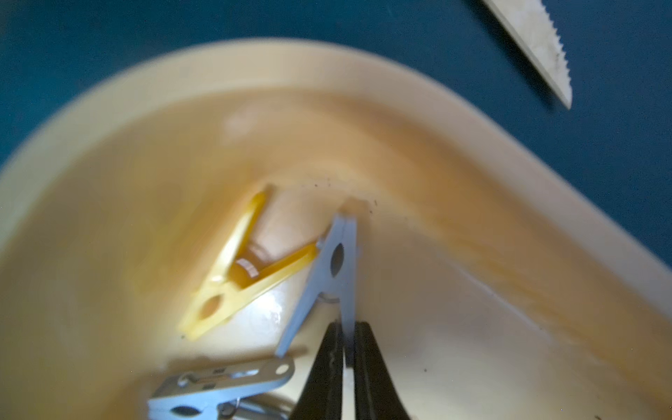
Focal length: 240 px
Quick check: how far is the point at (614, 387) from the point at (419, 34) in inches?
6.9 inches
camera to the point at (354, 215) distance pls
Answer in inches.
4.0 inches
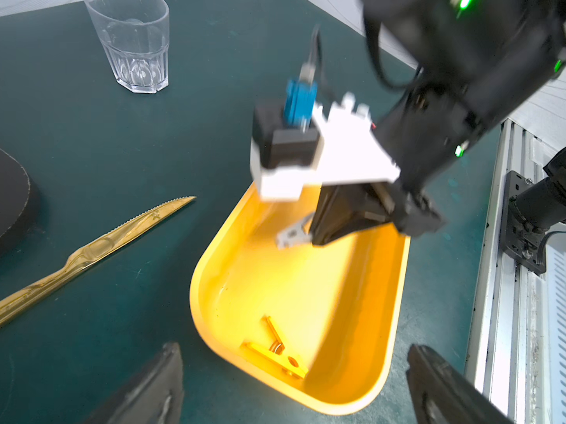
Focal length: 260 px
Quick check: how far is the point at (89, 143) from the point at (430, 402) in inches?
14.3 inches
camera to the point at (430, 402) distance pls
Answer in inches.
3.2 inches
